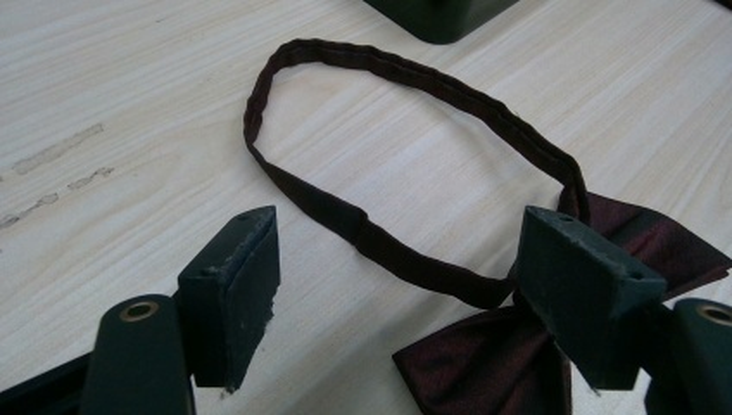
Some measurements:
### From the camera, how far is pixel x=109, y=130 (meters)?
0.175 meters or so.

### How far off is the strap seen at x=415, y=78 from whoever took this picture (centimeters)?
19.5 centimeters, roughly.

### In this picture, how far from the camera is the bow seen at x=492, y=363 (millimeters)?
Somewhere near 125 millimeters.

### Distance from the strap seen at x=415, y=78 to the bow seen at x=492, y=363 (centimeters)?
Roughly 14.0 centimeters.

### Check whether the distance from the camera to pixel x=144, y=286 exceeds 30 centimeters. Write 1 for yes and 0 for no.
0

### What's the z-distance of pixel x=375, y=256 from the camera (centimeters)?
Roughly 15.0 centimeters.

